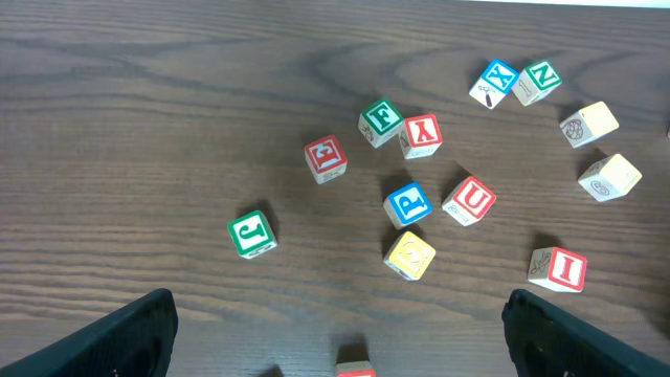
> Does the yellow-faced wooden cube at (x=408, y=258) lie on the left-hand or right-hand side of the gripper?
right
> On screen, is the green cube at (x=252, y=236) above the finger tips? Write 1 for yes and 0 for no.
1
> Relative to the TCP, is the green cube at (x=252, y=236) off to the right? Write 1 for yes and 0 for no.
0
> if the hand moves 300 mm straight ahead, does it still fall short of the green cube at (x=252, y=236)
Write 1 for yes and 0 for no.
0
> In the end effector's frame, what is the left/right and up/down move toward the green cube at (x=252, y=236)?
70 mm to the left / 87 mm down
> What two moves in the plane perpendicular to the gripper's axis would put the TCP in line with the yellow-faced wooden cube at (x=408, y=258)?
60 mm to the right / 104 mm down
